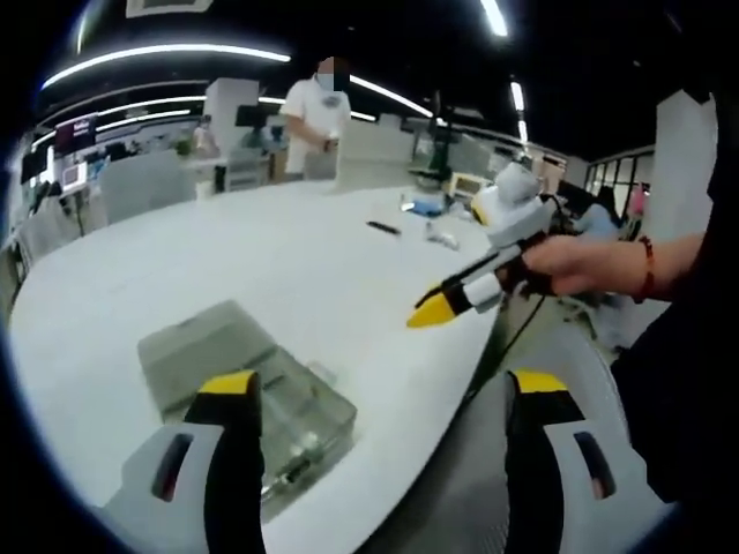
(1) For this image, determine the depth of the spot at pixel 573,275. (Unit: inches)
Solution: I'd say 7.8 in.
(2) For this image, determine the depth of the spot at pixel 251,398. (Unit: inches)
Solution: I'd say 3.0 in.
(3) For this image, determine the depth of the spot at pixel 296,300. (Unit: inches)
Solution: I'd say 15.2 in.
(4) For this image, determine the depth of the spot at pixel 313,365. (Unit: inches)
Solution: I'd say 11.1 in.
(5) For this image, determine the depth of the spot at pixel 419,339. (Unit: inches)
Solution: I'd say 13.9 in.
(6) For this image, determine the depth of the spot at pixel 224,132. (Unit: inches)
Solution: I'd say 118.0 in.
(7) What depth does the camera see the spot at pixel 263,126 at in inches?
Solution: 121.1 in from the camera.
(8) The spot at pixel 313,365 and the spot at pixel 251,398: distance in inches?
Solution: I get 8.6 in.
